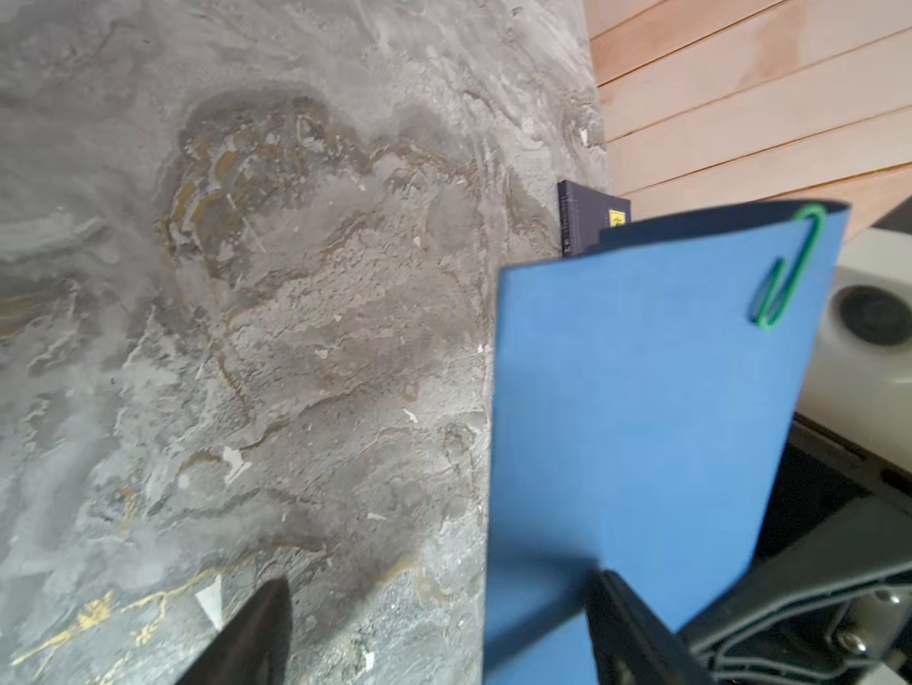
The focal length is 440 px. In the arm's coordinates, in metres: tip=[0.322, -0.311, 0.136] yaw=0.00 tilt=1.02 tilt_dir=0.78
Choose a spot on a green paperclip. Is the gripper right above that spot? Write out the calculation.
Green paperclip: pixel (779, 295)
Where the gripper would land: (441, 592)
Offset right in the picture ≈ 0.029 m
Offset up in the picture ≈ 0.056 m
Picture right, in the arm's axes = (cos(yaw), sin(yaw)) = (cos(0.00), sin(0.00)) = (1.000, 0.000)
Picture up, in the arm's axes = (-sin(yaw), cos(yaw)) = (0.000, 1.000)
Move = offset right · picture right + offset up · picture up = 0.029 · (1.000, 0.000) + 0.056 · (0.000, 1.000) = (0.029, 0.056) m
Target = tip + move = (0.322, -0.311) + (0.029, 0.056) = (0.351, -0.255) m
Length of the move = √(0.029² + 0.056²) = 0.063 m
Lined up (within 0.02 m)? 0.063 ≥ 0.02, so no
